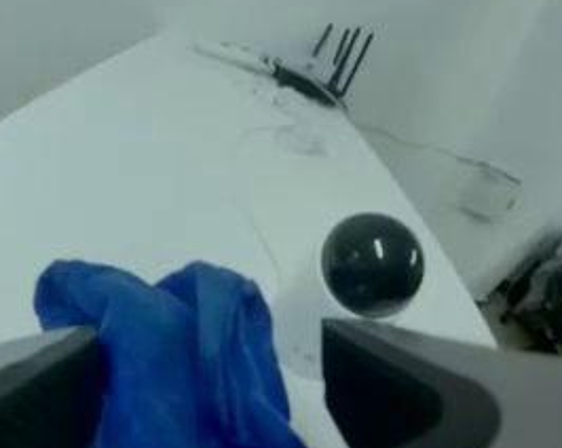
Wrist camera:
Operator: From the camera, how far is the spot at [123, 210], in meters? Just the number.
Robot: 0.252
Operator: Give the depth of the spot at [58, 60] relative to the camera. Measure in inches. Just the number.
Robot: 31.1
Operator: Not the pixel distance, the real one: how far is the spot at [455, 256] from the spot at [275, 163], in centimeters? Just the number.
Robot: 123.3
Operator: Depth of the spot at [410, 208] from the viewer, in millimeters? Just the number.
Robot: 531
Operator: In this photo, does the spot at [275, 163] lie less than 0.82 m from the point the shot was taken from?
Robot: Yes.
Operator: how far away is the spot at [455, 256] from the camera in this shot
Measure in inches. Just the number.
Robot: 54.4
